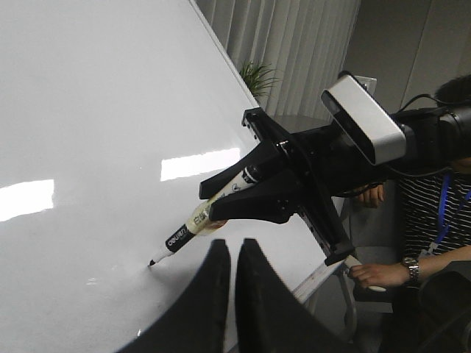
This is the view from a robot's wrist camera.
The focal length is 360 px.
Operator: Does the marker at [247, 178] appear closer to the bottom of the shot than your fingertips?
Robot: no
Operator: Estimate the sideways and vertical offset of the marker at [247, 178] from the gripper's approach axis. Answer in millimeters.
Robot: 13 mm to the right, then 47 mm down
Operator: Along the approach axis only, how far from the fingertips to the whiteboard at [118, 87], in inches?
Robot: 13.7 in
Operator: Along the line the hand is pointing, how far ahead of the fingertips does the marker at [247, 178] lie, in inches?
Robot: 7.1 in
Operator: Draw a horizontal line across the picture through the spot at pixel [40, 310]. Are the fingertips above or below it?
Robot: above
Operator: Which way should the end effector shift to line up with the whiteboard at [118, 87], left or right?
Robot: left
